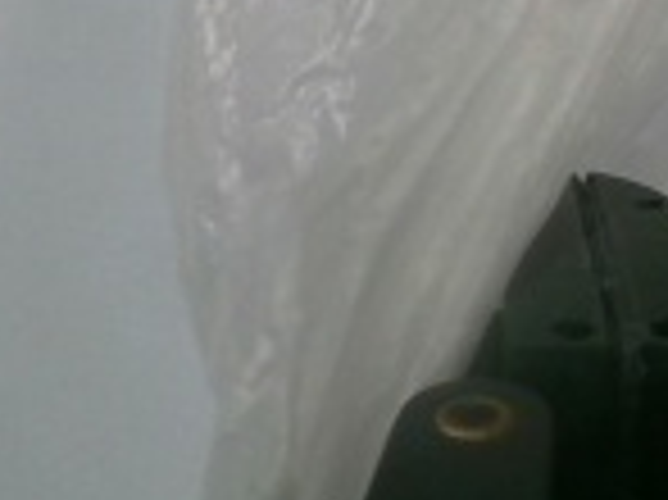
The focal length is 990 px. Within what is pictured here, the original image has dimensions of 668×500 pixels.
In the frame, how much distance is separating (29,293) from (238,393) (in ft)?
0.13

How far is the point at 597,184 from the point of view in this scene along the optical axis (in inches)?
3.76

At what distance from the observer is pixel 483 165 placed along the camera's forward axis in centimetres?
10.4

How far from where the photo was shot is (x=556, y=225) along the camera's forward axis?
94 mm

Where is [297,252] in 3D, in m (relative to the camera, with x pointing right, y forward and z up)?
(-0.003, 0.105, 0.000)

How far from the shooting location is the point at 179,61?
124 millimetres

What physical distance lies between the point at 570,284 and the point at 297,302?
0.096 feet

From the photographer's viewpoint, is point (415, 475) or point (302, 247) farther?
point (302, 247)

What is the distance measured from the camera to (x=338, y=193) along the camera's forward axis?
10.7cm

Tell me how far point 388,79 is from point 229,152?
0.02 m

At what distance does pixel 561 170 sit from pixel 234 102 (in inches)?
1.52

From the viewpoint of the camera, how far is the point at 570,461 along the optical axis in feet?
0.26

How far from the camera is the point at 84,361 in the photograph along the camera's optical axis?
0.13m

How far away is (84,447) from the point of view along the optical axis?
124 millimetres

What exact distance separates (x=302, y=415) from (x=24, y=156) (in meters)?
0.06

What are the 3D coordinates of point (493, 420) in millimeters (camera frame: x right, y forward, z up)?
(12, 73, -13)

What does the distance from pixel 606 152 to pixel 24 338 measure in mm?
74

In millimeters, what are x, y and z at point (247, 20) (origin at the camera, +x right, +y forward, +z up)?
(-10, 121, 28)

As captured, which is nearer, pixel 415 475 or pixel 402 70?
pixel 415 475

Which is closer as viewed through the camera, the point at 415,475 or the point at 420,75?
the point at 415,475

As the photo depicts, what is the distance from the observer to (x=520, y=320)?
0.270 ft
